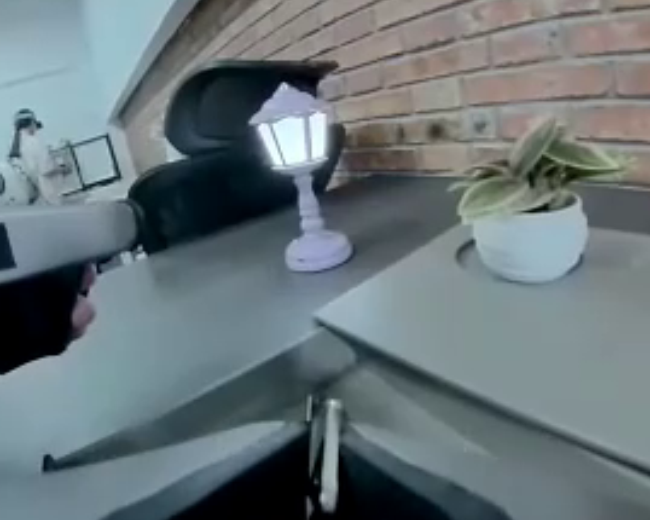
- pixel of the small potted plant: x=527, y=238
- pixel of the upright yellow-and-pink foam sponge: Not found
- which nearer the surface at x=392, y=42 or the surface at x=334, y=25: The surface at x=392, y=42
